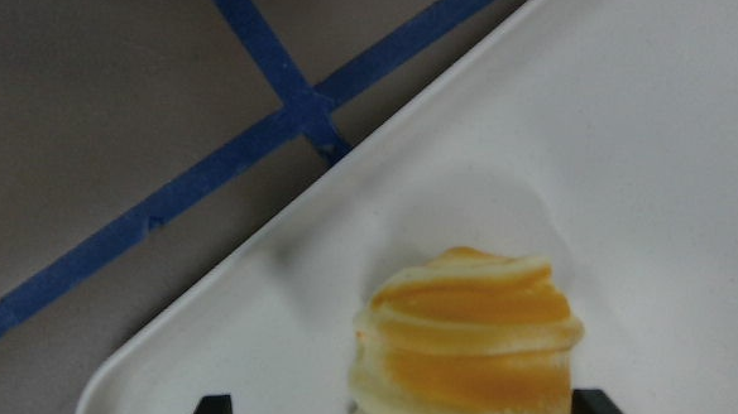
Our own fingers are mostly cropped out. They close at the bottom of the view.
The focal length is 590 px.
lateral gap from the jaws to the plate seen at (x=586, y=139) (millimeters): 62 to the right
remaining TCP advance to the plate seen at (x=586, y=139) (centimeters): 3.5
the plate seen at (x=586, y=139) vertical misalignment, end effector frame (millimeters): 72 up
